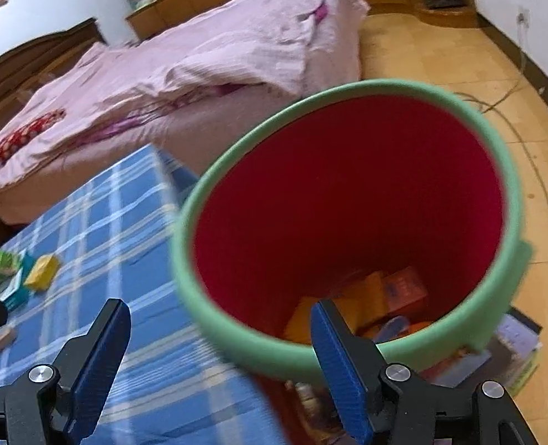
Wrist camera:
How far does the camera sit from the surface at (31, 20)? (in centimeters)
192.0 centimeters

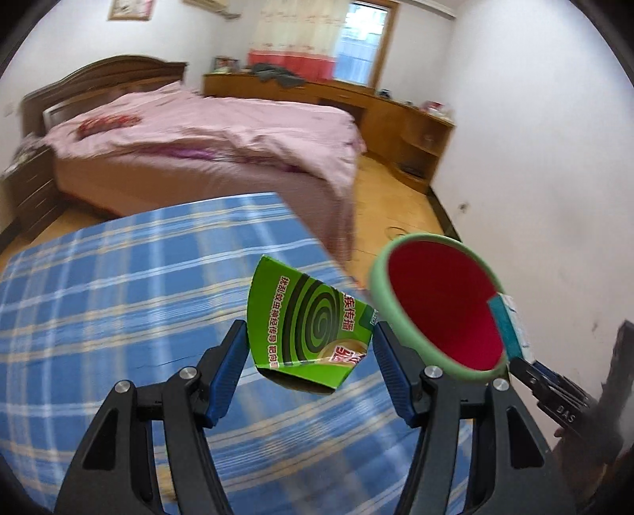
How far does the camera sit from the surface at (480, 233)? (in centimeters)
122.0 centimeters

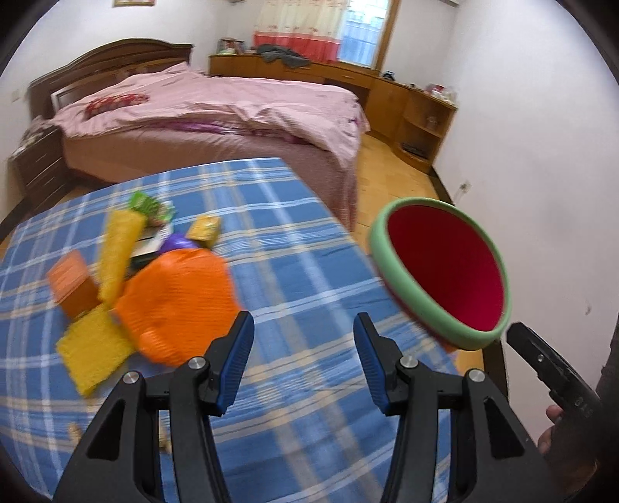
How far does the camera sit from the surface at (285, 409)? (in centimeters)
14.5 centimeters

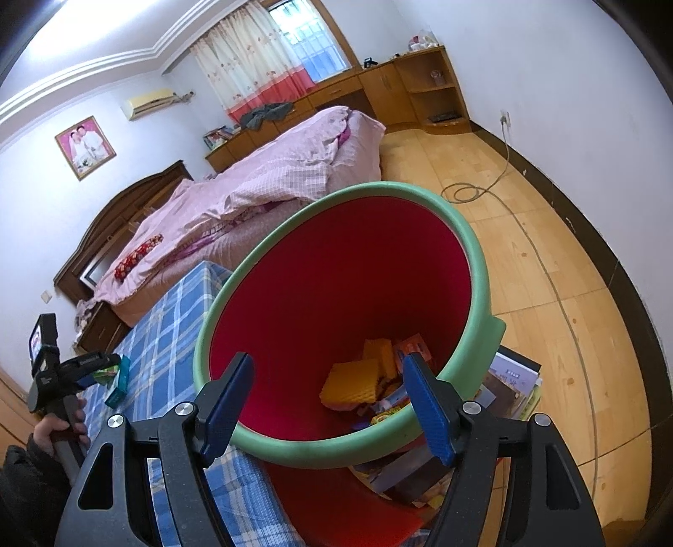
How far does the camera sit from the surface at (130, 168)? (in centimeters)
194.7 centimeters

